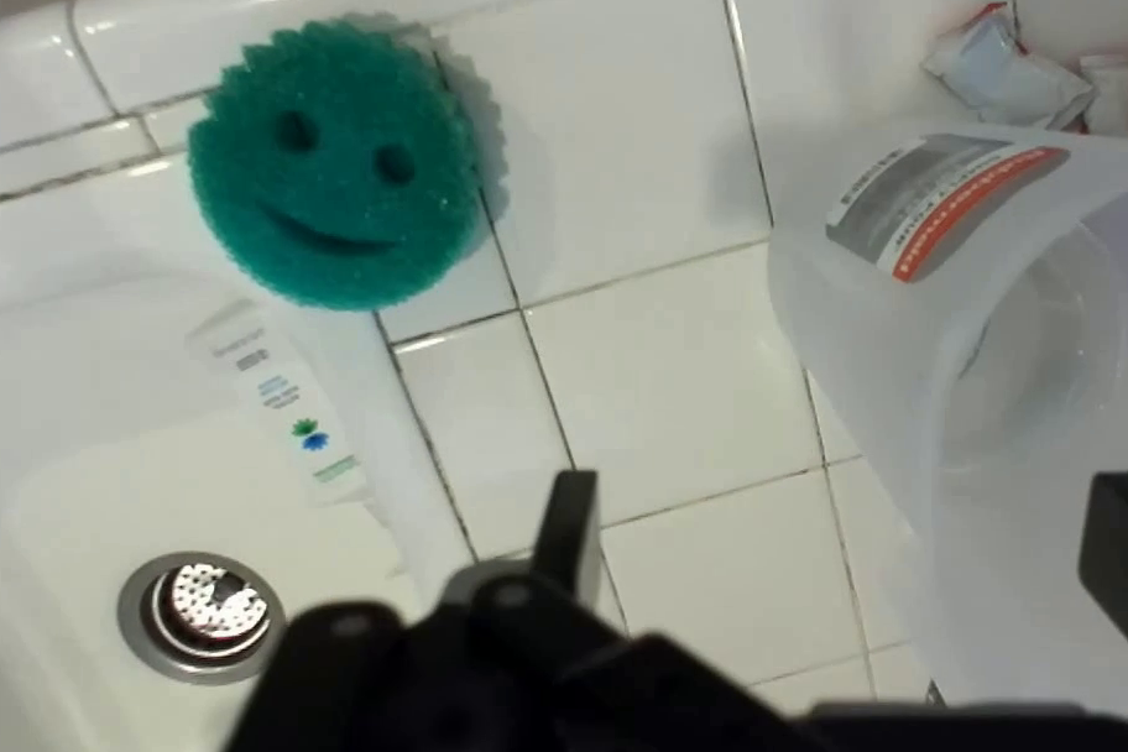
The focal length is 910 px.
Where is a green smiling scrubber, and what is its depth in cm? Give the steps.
Location: (330, 141)
Edges: (212, 230), (457, 107)
Apparent size = √((457 - 212)² + (230 - 107)²) = 274 px
Real size ≈ 9.4 cm
Distance = focal length × real size / apparent size = 910 × 9.4 / 274 = 31.2 cm
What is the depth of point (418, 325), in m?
0.375
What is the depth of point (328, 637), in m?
0.104
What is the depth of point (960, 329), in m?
0.197
